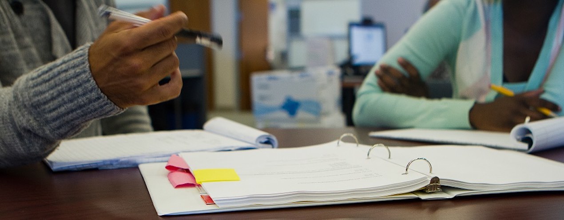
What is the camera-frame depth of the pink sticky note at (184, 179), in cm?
55.0
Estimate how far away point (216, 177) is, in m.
0.541
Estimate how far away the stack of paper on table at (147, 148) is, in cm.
79.7
